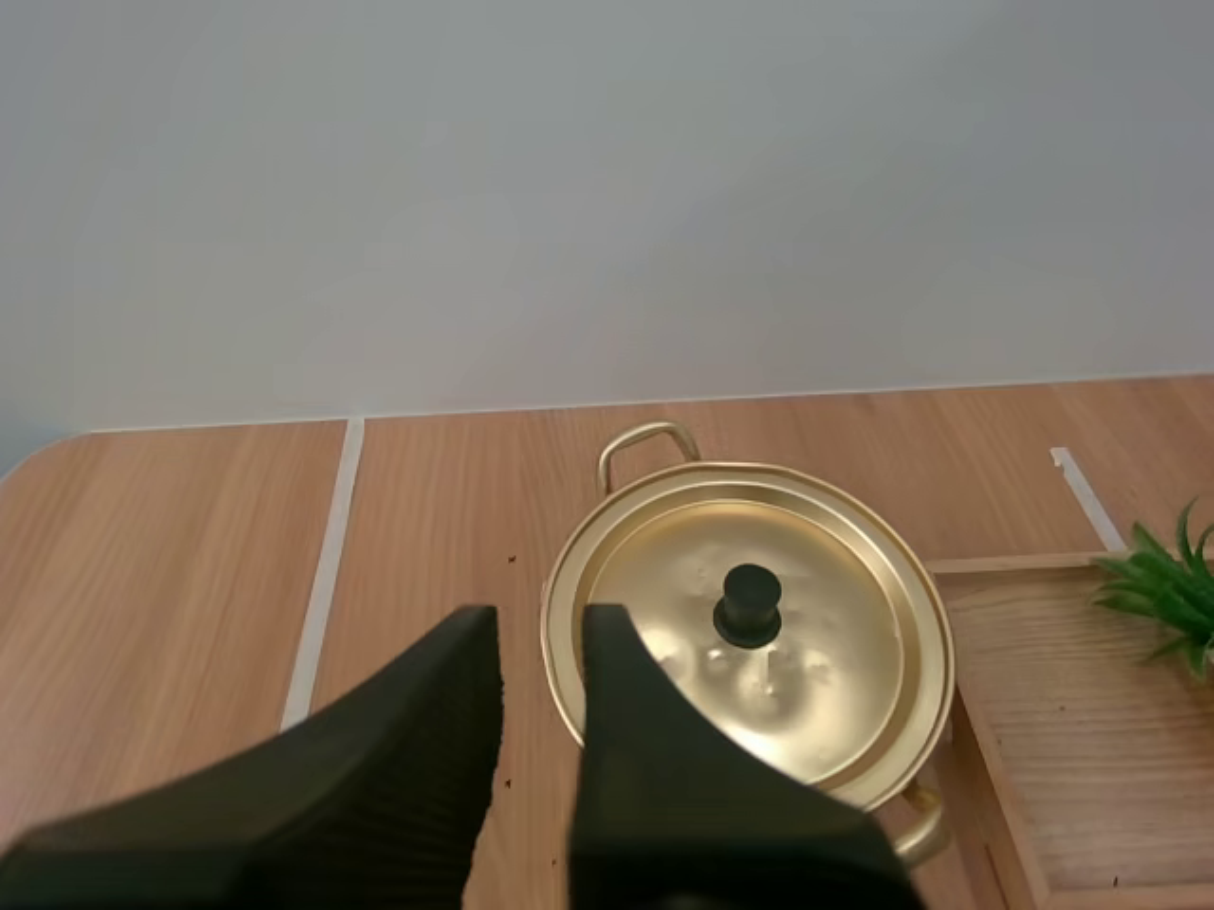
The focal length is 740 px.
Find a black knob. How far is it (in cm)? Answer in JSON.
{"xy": [748, 609], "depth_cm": 28.4}
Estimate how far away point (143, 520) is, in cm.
44.1
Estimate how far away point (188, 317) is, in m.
0.42
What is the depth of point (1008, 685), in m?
0.35
